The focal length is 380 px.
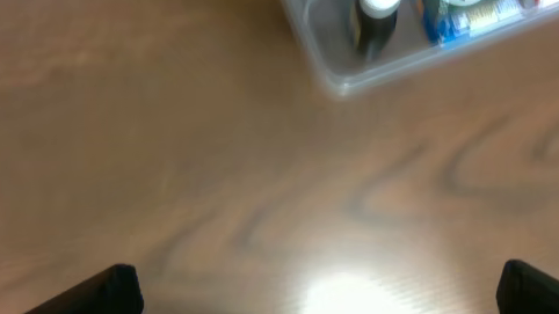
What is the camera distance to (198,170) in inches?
15.13

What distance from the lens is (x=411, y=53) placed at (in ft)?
1.195

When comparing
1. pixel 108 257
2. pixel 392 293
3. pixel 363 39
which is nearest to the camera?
pixel 363 39

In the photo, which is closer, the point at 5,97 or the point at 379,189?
the point at 379,189

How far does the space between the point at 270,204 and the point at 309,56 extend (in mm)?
153

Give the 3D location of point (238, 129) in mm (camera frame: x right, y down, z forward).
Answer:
(-40, -28, 381)

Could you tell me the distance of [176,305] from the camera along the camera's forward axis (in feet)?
1.260

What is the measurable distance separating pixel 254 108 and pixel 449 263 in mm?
246

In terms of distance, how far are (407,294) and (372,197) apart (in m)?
0.101

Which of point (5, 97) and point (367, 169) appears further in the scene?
point (5, 97)

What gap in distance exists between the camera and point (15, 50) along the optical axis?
0.407 metres

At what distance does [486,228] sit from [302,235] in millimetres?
181

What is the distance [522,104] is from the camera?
0.352m

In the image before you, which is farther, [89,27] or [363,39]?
[89,27]

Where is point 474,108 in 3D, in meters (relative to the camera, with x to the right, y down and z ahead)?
(0.194, -0.048, 0.357)

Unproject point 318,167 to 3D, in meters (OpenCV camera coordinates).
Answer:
(0.039, 0.010, 0.372)

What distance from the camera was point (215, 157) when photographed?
1.256ft

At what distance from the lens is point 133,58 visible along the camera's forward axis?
39.4 cm

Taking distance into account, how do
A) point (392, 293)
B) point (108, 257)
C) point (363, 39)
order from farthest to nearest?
point (108, 257), point (392, 293), point (363, 39)

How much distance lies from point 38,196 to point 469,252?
0.434m

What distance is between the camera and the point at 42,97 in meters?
0.403

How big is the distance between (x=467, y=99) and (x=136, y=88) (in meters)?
0.334

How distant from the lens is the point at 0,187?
1.329 feet
